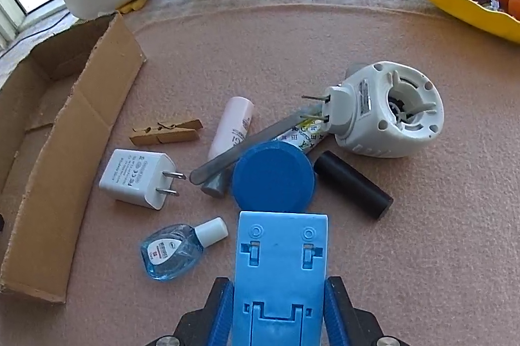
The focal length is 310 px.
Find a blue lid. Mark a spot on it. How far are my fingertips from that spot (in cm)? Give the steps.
Where the fingertips would meet: at (279, 291), depth ≈ 12.9 cm
Blue lid: at (274, 175), depth ≈ 18.0 cm
Ahead = object depth - fingertip depth = 18.0 - 12.9 = 5.1 cm
Right of the fingertips ≈ -0.3 cm
Down from the fingertips ≈ -5.4 cm
Distance = sqrt(ahead^2 + right^2 + down^2) = sqrt(5.1^2 + (-0.3)^2 + (-5.4)^2) = 7.4 cm
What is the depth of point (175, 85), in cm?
25.3
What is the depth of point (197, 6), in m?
0.314
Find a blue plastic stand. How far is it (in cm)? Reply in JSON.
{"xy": [282, 256], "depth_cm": 12.0}
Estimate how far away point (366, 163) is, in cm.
19.7
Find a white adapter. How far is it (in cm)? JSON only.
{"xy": [134, 177], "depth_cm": 19.1}
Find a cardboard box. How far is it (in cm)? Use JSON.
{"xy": [17, 164], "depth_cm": 25.1}
